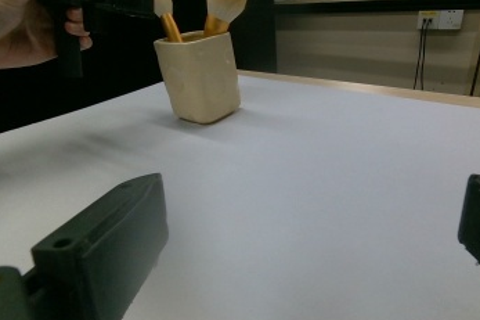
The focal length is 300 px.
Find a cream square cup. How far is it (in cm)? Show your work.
Pixel: (195, 60)
Endpoints: (166, 85), (235, 68)
Span in the image = sqrt((235 - 166)^2 + (85 - 68)^2) = 71 px
Real span ≈ 9.4 cm
Distance = focal length * real span / span in the image = 300 * 9.4 / 71 = 39.7 cm
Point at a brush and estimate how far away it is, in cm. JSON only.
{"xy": [224, 14], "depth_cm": 37.3}
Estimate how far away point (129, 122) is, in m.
0.449
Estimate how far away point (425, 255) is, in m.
0.194
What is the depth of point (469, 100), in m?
0.445
